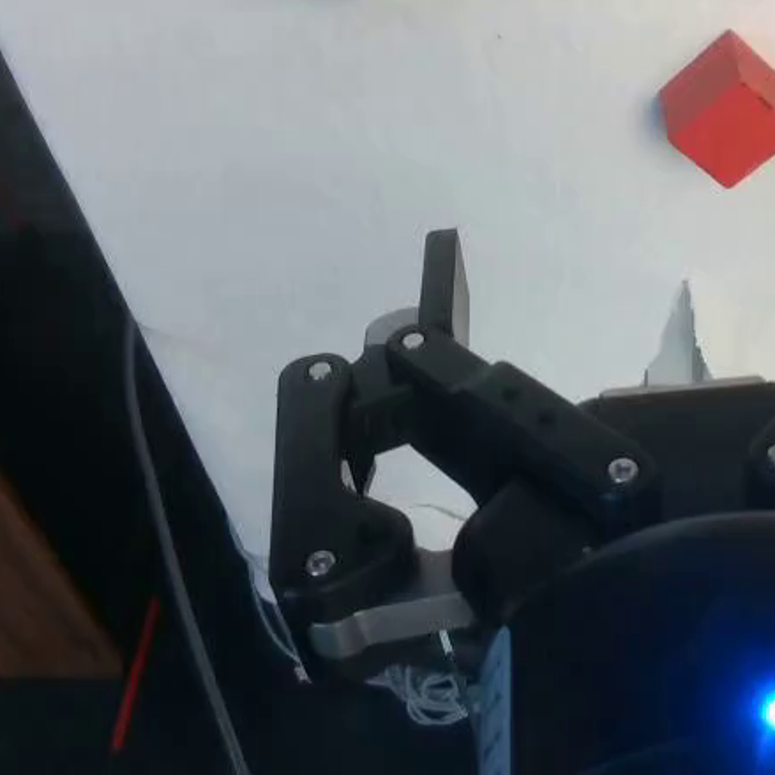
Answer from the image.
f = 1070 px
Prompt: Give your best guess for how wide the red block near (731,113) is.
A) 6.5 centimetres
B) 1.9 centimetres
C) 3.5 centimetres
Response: A)

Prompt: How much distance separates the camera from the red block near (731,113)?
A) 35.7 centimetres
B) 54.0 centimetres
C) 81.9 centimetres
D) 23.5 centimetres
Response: B)

